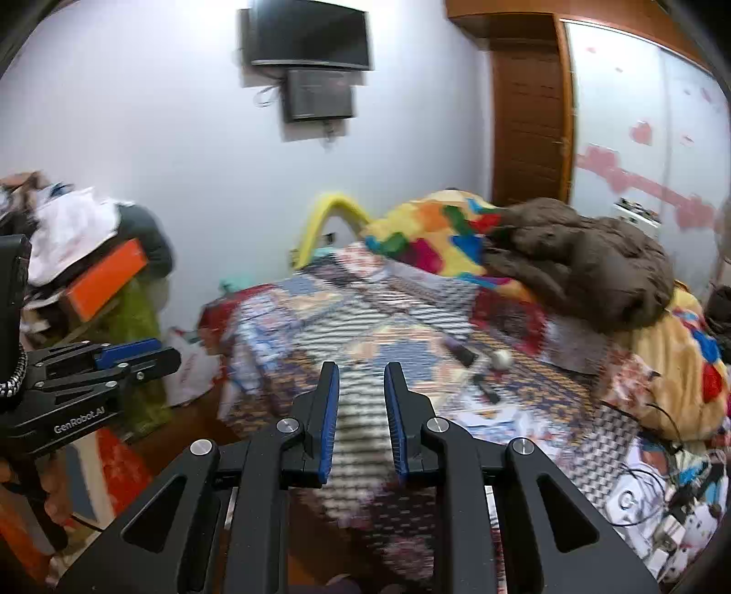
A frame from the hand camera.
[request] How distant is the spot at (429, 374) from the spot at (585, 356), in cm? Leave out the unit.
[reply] 35.3
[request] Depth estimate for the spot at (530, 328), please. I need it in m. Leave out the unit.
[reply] 0.547
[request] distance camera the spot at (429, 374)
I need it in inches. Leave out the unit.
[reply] 18.8
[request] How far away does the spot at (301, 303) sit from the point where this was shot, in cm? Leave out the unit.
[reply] 66.1
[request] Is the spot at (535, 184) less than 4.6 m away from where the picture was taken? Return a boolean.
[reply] true
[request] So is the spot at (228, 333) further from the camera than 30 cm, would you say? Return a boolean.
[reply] true
